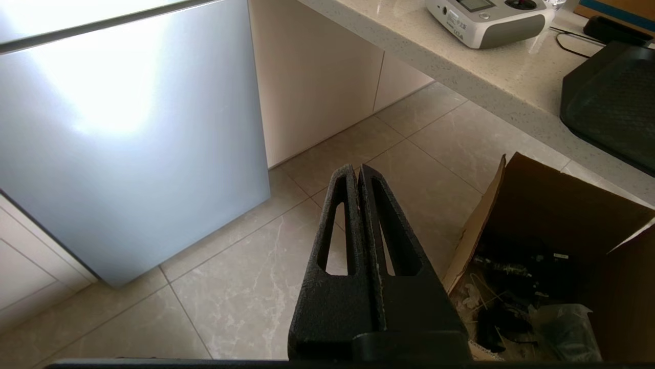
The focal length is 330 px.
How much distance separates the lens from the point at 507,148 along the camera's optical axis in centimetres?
166.9

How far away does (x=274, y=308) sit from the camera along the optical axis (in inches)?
43.32

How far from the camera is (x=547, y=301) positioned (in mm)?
1105

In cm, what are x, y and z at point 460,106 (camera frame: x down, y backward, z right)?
(-43.3, -185.3, 74.6)

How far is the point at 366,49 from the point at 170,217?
94.2 centimetres

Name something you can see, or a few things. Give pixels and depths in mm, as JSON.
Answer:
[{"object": "open cardboard box", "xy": [558, 226], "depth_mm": 1137}, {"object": "tiled floor", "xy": [245, 287], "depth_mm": 1141}]

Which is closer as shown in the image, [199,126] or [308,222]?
[199,126]

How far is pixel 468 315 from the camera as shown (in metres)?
1.100

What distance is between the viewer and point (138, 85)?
0.735 metres

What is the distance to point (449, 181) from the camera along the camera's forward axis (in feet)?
4.951

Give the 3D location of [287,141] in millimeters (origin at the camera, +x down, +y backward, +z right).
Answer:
(-170, -1334, -163)

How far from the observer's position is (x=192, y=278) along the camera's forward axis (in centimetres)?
114.7

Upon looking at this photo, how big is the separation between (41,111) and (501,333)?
53.23 inches

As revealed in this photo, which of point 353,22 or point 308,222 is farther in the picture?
point 308,222

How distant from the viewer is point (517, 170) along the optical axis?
1.083 m

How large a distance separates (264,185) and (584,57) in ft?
3.313

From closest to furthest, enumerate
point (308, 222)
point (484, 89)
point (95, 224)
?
point (484, 89) → point (95, 224) → point (308, 222)

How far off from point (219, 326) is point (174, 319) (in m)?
0.147
